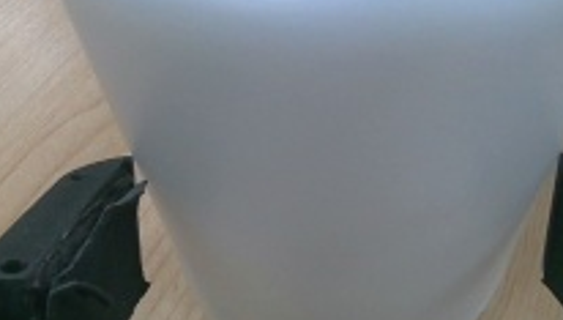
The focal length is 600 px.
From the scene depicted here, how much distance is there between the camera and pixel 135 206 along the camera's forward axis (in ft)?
0.300

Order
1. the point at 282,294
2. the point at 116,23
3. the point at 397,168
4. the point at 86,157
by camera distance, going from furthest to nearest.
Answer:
the point at 86,157 > the point at 282,294 > the point at 397,168 > the point at 116,23

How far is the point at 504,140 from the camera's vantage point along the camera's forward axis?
84 mm

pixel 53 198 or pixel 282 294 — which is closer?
pixel 53 198

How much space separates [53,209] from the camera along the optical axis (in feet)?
0.261

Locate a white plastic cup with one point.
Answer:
(359, 77)

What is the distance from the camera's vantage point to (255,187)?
89 mm

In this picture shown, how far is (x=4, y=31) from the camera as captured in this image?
24.0 cm

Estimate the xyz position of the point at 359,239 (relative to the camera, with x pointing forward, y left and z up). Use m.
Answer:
(0.095, -0.013, -0.013)

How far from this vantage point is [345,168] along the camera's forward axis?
82 mm

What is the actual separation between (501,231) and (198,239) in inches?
1.81

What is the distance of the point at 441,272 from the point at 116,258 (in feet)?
0.174

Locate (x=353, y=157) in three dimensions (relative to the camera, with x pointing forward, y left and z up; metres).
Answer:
(0.080, -0.010, 0.000)

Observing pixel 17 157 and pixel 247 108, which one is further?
pixel 17 157

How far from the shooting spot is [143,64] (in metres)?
0.071

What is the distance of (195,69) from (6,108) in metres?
0.167

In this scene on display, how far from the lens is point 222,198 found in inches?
3.41

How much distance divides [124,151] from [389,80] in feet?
0.477
